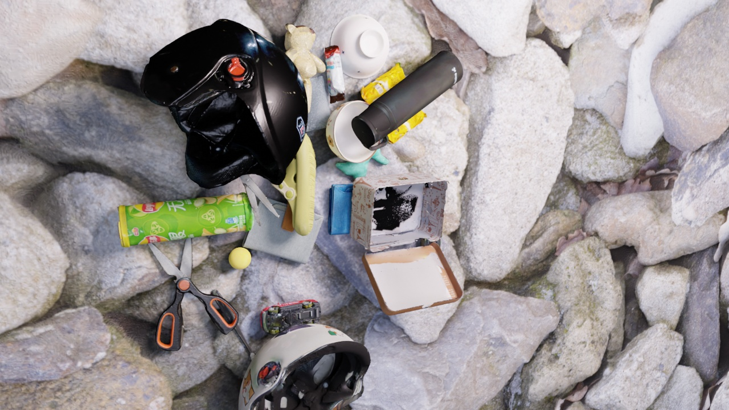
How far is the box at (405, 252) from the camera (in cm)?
100.5
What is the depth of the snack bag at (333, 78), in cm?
96.1
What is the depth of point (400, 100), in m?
0.941
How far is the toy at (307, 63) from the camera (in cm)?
92.4
